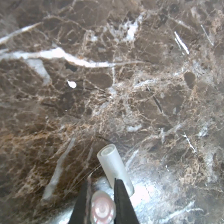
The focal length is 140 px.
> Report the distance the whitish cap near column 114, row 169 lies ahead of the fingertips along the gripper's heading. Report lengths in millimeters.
6 mm forward.
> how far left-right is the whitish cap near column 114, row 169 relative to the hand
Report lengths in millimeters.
Looks like 9 mm right.
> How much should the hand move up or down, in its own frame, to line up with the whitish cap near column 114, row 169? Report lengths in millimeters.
Approximately 9 mm up.
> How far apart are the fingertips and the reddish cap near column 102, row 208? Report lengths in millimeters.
28 mm.
